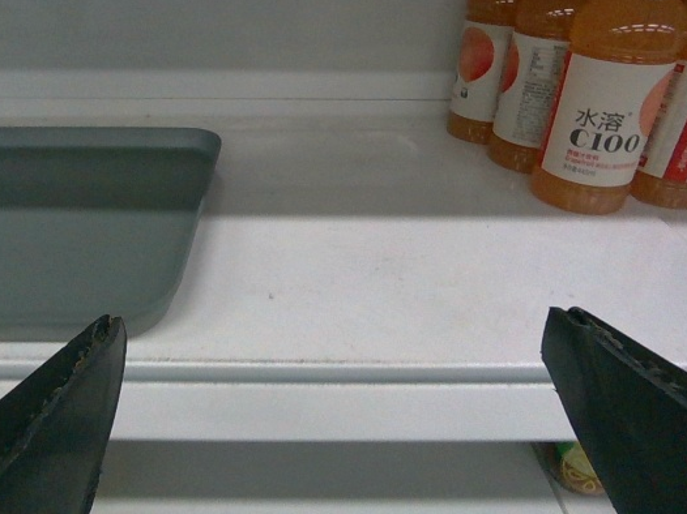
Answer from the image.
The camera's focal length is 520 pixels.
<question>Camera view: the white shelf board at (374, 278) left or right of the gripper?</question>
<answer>right</answer>
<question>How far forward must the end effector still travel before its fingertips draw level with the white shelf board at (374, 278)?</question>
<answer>17 cm</answer>
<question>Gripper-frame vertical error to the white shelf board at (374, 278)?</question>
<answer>12 cm down</answer>
